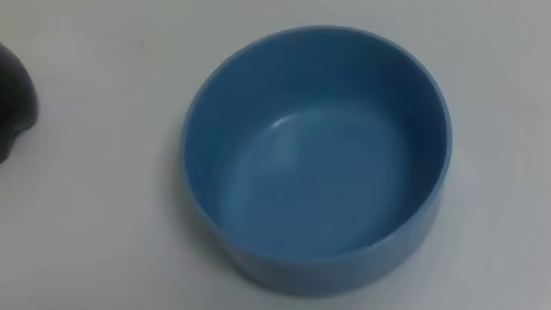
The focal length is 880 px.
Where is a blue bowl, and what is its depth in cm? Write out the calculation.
Position in the image: (316, 152)
Edges: (209, 231), (434, 81)
Size in the image = sqrt((434 - 209)**2 + (231 - 81)**2) = 270 px
True size ~ 11.4 cm
Depth = focal length * true size / size in the image = 880 * 11.4 / 270 = 37.2 cm
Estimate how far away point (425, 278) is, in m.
0.375
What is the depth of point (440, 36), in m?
0.454
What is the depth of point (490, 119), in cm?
42.1
